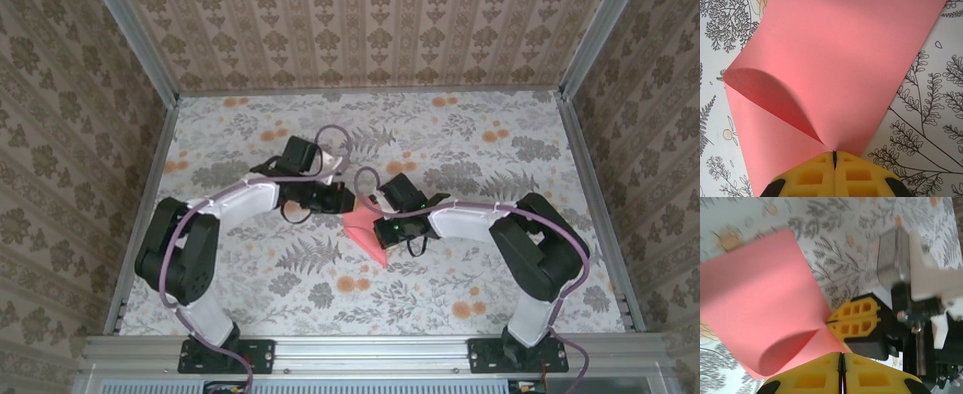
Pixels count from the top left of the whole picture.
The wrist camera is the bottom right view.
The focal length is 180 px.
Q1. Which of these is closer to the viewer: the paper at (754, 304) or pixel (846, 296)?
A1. The paper at (754, 304).

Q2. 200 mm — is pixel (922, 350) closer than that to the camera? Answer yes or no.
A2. Yes.

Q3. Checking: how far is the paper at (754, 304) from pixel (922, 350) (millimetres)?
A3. 139 mm.

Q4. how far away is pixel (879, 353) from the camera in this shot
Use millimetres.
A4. 161 mm.

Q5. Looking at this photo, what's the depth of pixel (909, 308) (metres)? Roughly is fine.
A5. 0.10 m.

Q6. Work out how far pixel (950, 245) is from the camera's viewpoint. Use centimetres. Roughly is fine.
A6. 46 cm.

